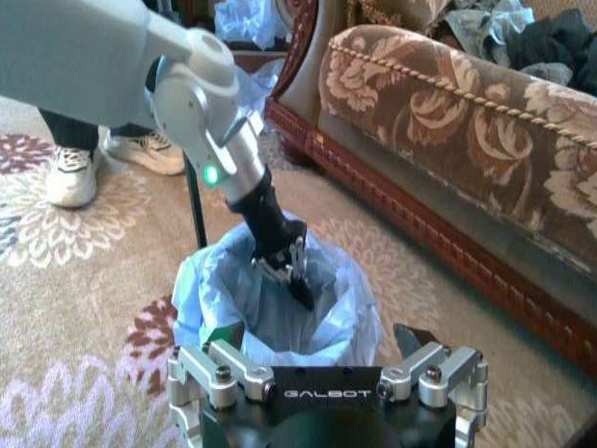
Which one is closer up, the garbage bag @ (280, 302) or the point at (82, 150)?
The garbage bag @ (280, 302).
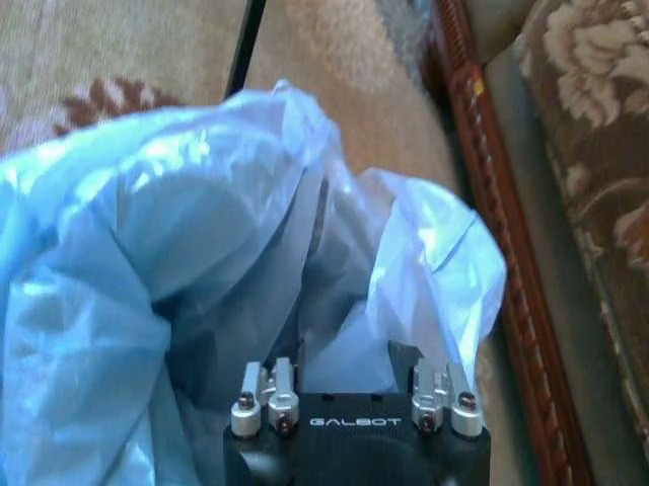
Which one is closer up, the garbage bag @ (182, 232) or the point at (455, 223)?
The garbage bag @ (182, 232).
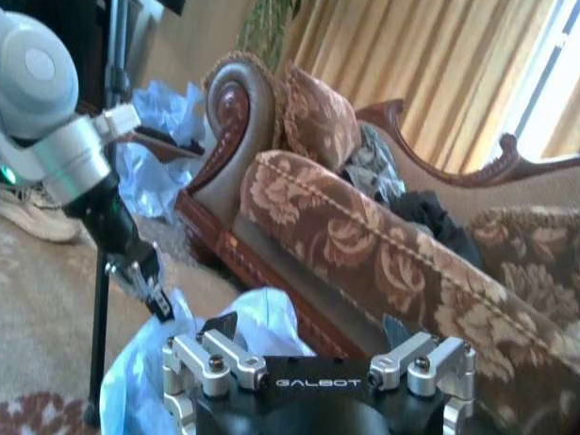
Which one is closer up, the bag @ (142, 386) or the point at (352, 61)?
The bag @ (142, 386).
